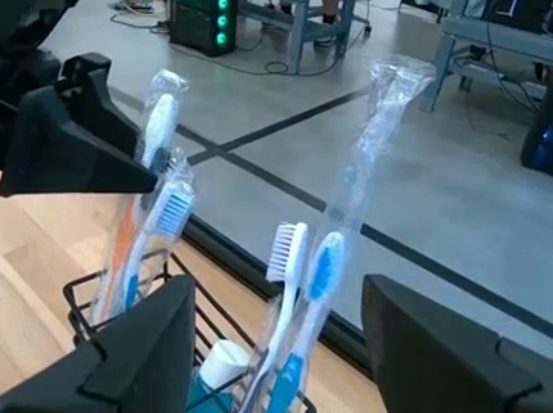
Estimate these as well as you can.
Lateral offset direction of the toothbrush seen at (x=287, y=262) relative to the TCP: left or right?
Right
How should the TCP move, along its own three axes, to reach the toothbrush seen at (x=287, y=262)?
13 millimeters to the right, then 54 millimeters down, then 124 millimeters forward
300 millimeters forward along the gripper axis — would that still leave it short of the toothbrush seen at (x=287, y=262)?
No
